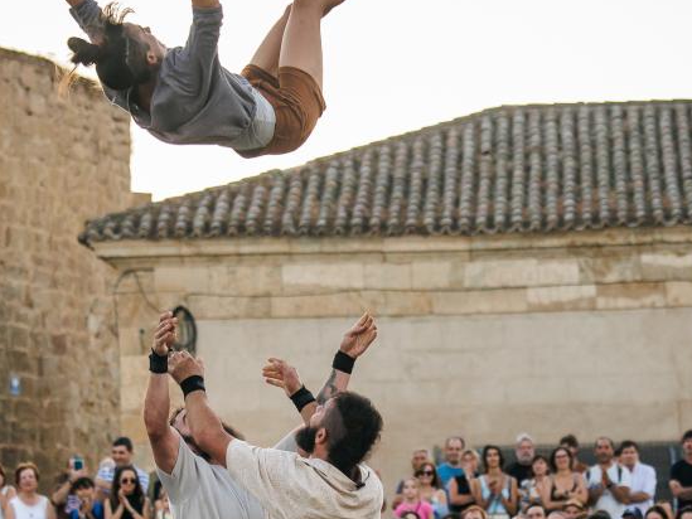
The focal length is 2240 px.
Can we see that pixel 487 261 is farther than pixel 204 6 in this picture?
Yes

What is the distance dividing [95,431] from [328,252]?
19.7 feet

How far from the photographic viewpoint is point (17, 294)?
1044 inches

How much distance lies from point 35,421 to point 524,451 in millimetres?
11678

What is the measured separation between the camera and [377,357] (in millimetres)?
23292

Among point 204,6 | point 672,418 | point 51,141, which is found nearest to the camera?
point 204,6

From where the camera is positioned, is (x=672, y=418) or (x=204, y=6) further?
(x=672, y=418)

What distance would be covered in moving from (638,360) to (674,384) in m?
0.44

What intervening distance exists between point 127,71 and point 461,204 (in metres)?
16.9

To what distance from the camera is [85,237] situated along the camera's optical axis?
23.2 metres

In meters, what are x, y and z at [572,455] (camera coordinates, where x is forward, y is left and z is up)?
(15.52, -1.57, -1.35)

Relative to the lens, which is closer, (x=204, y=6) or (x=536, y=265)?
(x=204, y=6)

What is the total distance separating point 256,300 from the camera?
23314mm

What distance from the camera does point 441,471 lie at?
16036 mm

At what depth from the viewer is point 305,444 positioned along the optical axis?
691 centimetres

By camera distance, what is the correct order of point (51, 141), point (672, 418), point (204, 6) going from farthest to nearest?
point (51, 141), point (672, 418), point (204, 6)

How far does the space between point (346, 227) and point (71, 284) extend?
19.7 ft

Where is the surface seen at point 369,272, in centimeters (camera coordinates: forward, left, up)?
(2335, -25, -14)

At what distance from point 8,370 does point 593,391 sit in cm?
722

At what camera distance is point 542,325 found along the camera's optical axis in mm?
23293

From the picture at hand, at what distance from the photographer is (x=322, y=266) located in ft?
76.5

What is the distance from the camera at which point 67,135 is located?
27683 mm

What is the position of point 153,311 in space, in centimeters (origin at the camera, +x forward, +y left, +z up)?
(2320, 200, -54)
